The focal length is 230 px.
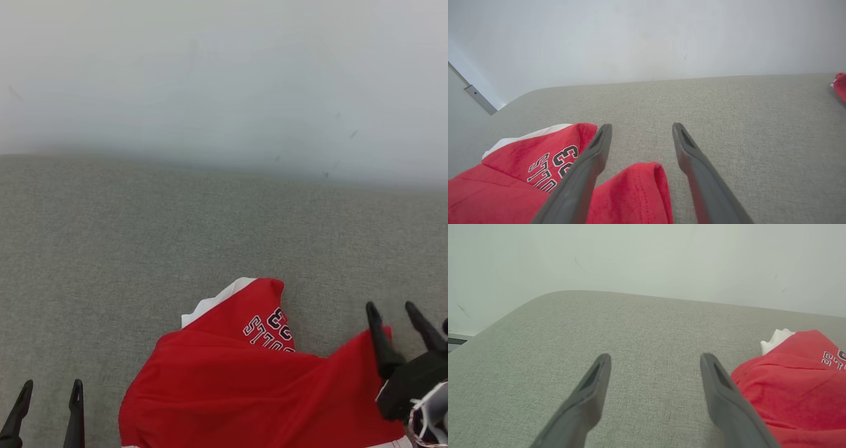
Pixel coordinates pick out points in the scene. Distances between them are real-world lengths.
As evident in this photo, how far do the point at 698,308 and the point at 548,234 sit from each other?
1.588ft

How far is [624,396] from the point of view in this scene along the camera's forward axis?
23.7cm

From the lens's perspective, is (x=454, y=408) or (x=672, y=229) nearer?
(x=454, y=408)

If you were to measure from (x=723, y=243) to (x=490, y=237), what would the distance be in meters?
0.67

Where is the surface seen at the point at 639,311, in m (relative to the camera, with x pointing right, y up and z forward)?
(-0.013, 0.045, 0.413)

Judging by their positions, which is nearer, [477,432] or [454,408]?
[477,432]

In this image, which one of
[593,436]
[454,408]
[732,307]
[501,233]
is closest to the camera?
[593,436]

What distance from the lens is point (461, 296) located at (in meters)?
0.79

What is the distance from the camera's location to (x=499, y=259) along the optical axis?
701 mm

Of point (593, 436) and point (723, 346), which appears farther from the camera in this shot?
point (723, 346)

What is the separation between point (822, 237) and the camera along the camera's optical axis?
0.54m

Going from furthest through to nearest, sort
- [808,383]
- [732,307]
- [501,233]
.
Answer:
[501,233] > [732,307] > [808,383]

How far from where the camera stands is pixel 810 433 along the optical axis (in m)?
0.14

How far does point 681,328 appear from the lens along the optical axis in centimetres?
35.7

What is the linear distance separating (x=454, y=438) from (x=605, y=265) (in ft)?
1.81

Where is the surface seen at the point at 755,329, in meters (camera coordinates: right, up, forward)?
(0.179, 0.011, 0.365)

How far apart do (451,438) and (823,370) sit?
0.35 m

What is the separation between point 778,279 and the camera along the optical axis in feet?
1.98

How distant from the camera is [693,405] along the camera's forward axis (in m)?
0.23

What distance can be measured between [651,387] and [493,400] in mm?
170

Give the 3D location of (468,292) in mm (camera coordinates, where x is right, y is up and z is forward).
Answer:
(-614, 149, 774)

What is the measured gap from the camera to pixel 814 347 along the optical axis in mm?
250

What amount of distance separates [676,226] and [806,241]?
1.073 ft
